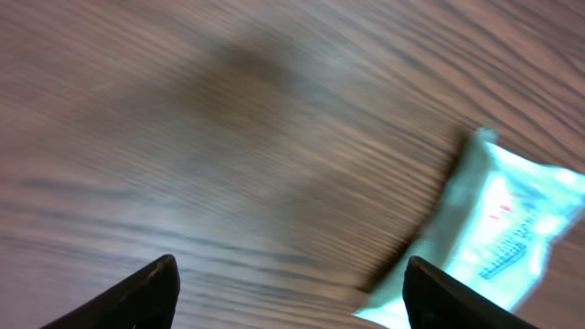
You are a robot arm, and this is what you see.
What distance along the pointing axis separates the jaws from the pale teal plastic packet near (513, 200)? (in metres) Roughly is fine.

~0.08 metres

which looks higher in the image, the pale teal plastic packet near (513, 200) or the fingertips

the pale teal plastic packet near (513, 200)

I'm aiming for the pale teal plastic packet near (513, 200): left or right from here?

right

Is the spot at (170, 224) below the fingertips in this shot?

no

